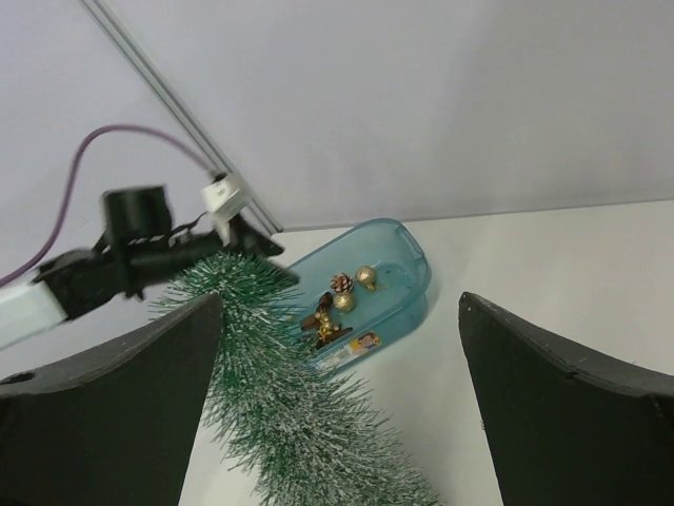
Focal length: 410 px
Q1. Find the depth of the point at (471, 387). (in inches) Roughly is fine. Return JSON.
A1. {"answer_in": 21}

Q2. Estimate the camera's range to the point at (233, 227). (in inches) Roughly is fine. Return JSON.
A2. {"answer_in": 19}

Q3. Which is nearer in depth, the point at (274, 450) or the point at (638, 344)? Return JSON.
A3. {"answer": "point at (274, 450)"}

Q4. Say which is more distant from the camera: the point at (382, 423) or the point at (273, 191). Return JSON.
A4. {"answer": "point at (273, 191)"}

Q5. So how far is the point at (337, 256) from the point at (638, 344)? (in inches) Roughly is fine. Return JSON.
A5. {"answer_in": 19}

Q6. Please report the distance between the lens and the point at (337, 256). (in inches) Roughly is fine. Return JSON.
A6. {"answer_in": 31}

Q7. For the log: distance between the point at (274, 450) and the point at (233, 227)? (in inches) Roughly is fine. Return JSON.
A7. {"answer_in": 11}

Q8. How far do you reckon the point at (471, 387) is from the point at (382, 423)? (in inches) Roughly is fine. Return JSON.
A8. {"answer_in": 5}

